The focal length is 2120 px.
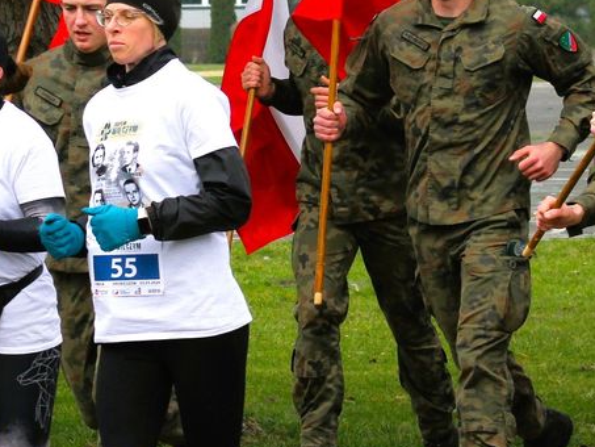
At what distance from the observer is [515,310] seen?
7.23 metres

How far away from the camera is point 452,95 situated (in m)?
7.40

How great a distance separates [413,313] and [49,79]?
170cm

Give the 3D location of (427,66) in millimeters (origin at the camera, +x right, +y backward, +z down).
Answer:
(460, -7461, -555)

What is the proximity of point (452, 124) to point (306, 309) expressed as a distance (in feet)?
3.96

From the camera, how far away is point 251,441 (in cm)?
969

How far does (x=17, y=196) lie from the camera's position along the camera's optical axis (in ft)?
19.6

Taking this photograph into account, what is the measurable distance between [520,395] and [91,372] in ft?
5.13

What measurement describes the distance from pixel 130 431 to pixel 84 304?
202 centimetres

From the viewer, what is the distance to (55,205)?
19.7 feet

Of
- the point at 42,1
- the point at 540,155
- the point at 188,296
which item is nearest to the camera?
the point at 188,296

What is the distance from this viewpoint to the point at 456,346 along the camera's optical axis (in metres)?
7.31

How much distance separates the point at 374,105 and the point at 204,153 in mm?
2275

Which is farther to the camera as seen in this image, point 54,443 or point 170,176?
point 54,443

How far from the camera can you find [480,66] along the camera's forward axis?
289 inches

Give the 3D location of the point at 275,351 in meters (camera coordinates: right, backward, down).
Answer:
(-0.13, -12.77, 0.77)

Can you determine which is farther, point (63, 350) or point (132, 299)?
point (63, 350)

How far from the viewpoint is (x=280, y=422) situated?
1019 centimetres

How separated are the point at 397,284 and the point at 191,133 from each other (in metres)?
2.70

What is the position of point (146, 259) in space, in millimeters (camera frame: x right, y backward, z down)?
(-404, -5677, 96)

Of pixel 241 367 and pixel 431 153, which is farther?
pixel 431 153

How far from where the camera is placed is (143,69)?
19.1 feet

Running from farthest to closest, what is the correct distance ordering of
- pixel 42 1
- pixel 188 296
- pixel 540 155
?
pixel 42 1
pixel 540 155
pixel 188 296
